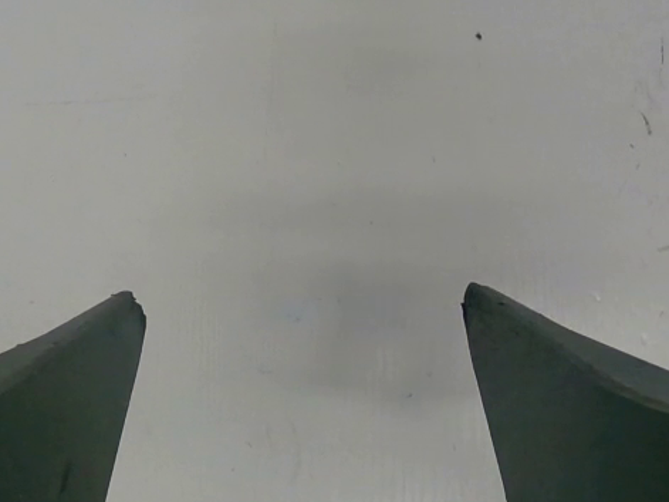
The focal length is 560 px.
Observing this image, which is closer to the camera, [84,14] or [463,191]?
[463,191]

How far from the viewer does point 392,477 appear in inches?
12.25

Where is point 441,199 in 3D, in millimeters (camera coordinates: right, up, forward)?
(61, 30, 323)

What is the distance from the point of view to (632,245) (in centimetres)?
30.2

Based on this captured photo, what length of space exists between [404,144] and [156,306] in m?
0.183

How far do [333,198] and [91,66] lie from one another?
0.199 meters

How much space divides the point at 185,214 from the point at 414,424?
188 millimetres

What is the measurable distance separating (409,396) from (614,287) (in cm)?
12.4

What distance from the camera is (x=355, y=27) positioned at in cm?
34.4

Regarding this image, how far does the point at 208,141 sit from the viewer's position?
13.90 inches

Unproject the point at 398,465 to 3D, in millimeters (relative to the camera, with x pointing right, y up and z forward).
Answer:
(35, -119, 311)

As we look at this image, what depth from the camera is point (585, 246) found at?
306mm

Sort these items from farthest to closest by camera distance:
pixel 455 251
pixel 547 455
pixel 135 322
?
pixel 455 251, pixel 135 322, pixel 547 455

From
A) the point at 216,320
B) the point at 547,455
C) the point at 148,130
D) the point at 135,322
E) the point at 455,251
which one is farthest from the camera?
the point at 148,130

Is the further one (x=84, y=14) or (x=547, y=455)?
(x=84, y=14)

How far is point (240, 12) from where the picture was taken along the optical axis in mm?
359

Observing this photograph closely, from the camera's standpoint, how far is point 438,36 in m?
0.334

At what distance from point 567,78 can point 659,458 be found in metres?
0.292

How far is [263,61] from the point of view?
352 millimetres

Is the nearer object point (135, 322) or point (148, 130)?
point (135, 322)

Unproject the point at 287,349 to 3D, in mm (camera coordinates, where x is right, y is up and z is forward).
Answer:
(-28, -58, 329)

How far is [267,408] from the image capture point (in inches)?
12.90

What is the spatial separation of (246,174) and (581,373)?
28.1 cm
